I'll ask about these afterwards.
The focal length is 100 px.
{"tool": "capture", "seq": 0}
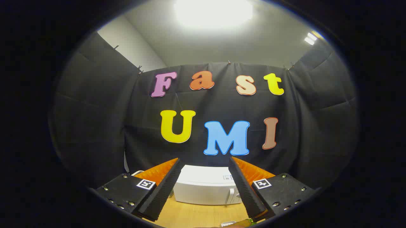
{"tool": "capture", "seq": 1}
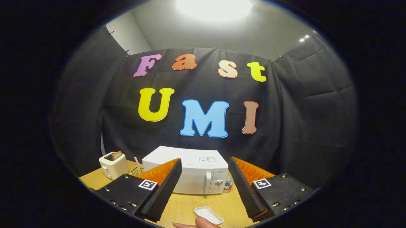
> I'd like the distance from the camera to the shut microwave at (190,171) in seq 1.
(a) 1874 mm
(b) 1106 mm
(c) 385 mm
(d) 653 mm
c
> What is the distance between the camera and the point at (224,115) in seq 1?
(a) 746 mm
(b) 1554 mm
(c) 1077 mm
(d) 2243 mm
a
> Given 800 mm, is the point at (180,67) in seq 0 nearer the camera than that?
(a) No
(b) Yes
a
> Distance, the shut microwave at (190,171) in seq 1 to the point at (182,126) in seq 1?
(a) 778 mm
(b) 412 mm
b
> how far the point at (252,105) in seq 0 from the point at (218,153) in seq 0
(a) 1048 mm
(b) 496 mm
b
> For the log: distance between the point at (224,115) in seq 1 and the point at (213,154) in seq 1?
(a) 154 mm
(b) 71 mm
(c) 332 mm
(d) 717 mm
c
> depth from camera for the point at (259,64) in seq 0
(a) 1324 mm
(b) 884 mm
b
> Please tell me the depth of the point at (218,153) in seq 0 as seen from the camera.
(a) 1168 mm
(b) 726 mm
b
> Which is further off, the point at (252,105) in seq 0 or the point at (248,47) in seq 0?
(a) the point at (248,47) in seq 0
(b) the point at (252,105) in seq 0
a
